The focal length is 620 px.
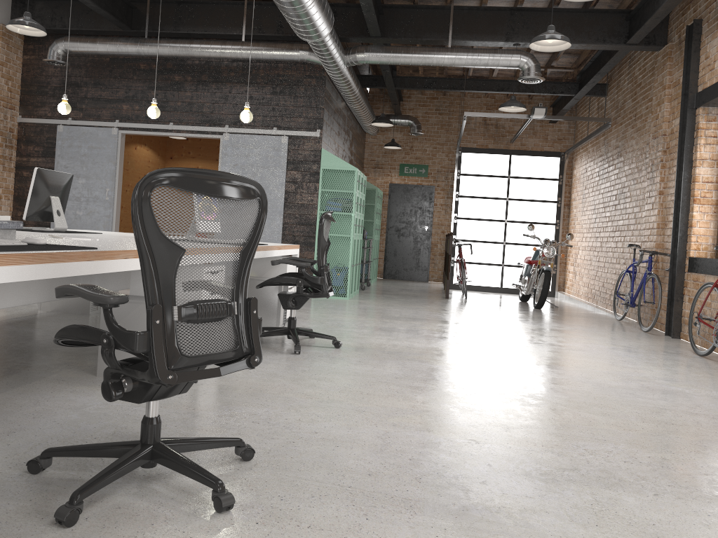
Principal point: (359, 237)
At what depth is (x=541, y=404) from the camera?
3.59m

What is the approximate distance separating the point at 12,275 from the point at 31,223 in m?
8.12

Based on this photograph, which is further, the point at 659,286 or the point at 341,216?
the point at 341,216

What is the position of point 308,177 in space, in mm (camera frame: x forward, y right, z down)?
(8727, -714, -844)

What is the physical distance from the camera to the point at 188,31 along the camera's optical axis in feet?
28.6

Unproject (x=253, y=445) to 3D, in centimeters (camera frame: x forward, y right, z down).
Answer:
(260, -44, 87)

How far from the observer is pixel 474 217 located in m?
13.4

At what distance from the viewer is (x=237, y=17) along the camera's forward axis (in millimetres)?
8629

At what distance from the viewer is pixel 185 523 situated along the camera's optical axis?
6.15 ft

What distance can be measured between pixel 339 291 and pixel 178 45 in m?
3.99

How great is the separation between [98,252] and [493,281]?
37.9ft

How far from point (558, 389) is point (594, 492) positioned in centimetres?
173

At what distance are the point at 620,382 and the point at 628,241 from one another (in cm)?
514

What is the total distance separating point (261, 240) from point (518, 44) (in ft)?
14.3

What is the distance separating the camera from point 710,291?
18.4 feet

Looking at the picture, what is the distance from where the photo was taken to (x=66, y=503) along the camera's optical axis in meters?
1.83

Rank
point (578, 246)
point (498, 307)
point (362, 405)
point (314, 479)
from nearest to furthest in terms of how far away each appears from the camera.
point (314, 479) → point (362, 405) → point (498, 307) → point (578, 246)

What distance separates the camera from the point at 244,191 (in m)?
2.14

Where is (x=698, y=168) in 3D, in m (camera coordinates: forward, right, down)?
(6.78, 3.70, -0.75)

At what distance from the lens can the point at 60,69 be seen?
9.18m

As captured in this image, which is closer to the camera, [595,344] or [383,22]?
[595,344]

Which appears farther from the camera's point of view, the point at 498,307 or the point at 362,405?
the point at 498,307

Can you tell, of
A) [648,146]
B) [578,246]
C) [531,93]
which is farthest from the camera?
[578,246]
